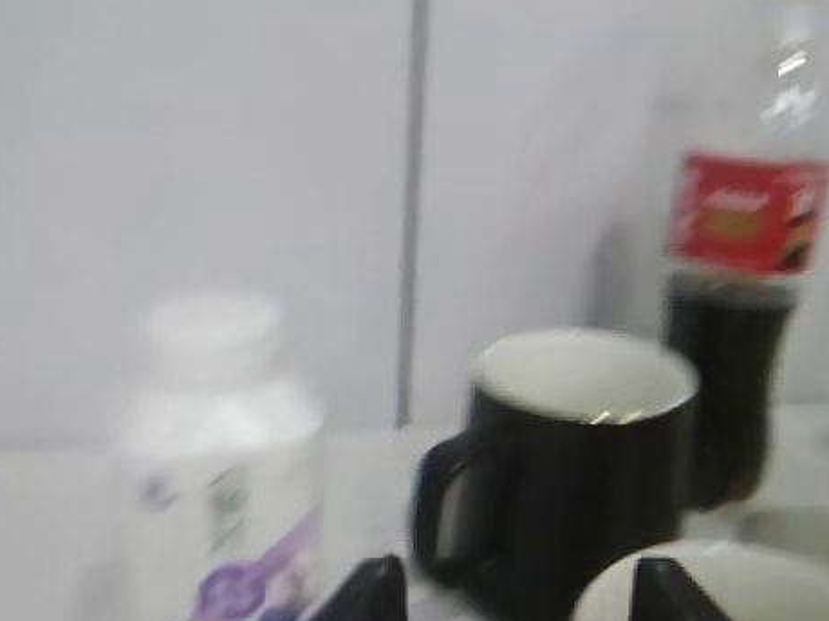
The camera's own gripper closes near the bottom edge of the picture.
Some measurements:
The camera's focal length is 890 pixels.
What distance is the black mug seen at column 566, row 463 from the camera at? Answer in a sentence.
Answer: Seen from the camera, the black mug seen at column 566, row 463 lies at a depth of 29.4 centimetres.
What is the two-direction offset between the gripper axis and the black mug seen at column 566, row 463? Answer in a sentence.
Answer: In the end effector's frame, pointing the fingers straight at the black mug seen at column 566, row 463 calls for a shift of 2.0 centimetres to the right and 5.7 centimetres down.
